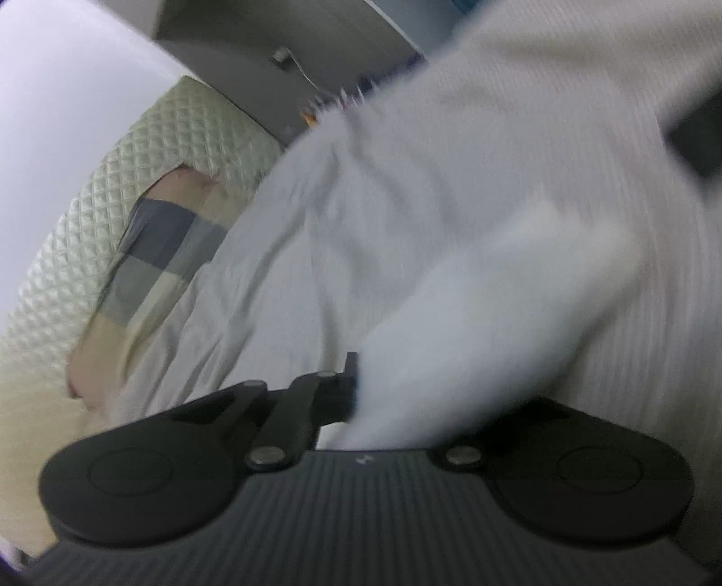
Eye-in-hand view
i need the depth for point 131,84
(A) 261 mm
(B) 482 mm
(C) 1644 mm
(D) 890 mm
D

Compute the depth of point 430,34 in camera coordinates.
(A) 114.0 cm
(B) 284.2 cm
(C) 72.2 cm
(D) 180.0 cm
A

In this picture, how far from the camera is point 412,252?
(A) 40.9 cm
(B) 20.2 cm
B

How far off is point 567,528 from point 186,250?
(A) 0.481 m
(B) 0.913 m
B

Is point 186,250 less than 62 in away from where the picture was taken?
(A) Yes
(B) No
A

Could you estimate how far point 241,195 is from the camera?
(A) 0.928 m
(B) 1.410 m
A

